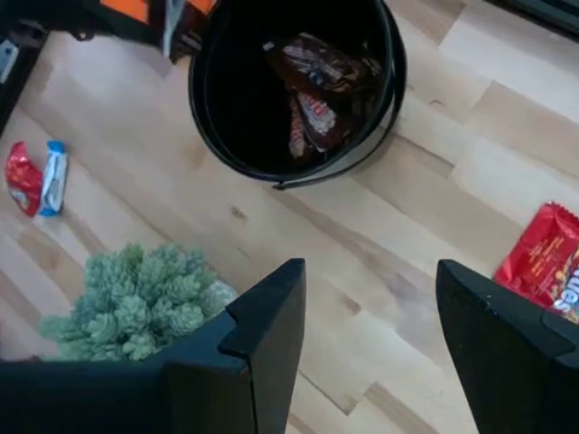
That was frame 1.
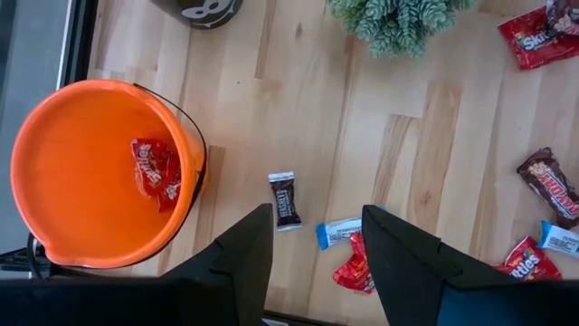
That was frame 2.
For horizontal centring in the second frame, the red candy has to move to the left.
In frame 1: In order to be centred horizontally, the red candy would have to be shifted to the right.
